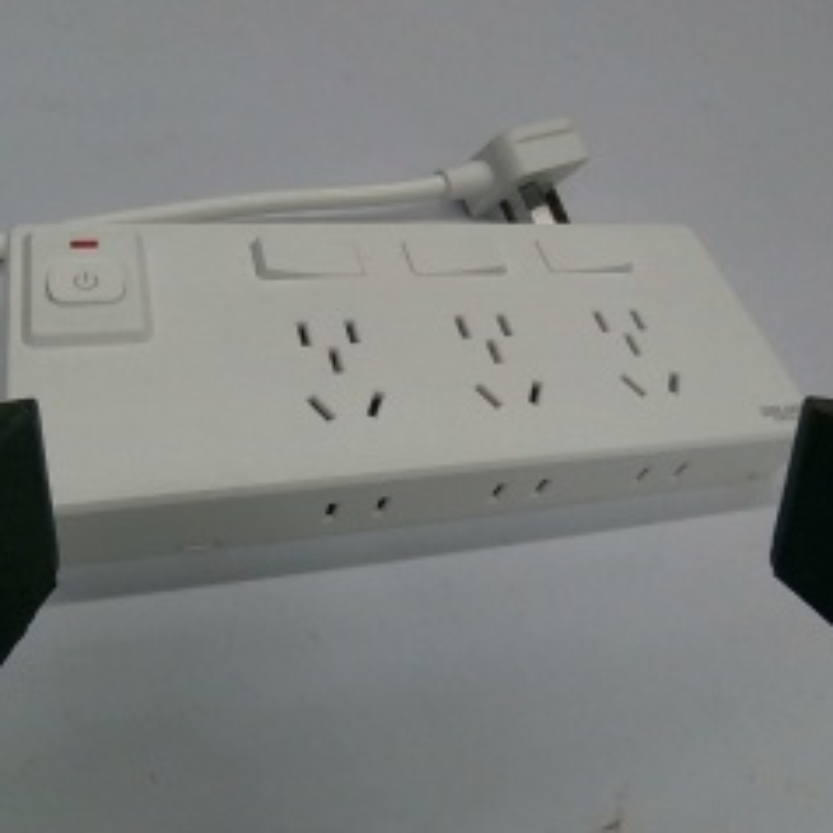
Along its longest axis, how long is the power strip in cm? Around 20.7cm.
Which is further into the scene, the plug or the power strip? The plug.
